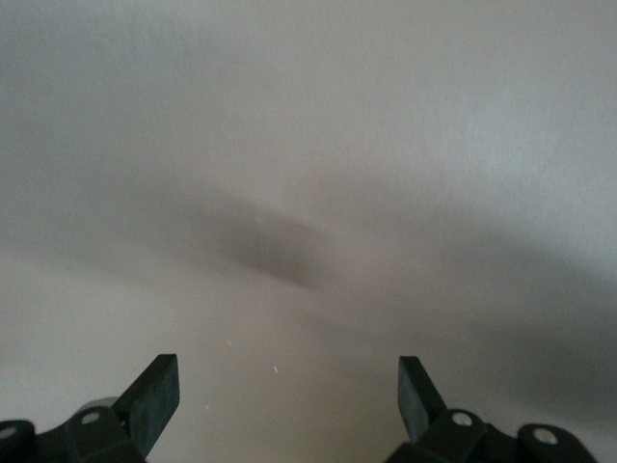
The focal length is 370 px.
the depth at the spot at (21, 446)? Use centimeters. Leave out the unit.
9.7
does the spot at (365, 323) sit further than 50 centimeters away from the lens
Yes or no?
No.
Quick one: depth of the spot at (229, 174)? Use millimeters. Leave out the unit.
207
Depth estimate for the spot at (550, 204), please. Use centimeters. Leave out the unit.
21.1
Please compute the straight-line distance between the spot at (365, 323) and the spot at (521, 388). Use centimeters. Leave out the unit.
12.1
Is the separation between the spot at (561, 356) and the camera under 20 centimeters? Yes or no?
No.
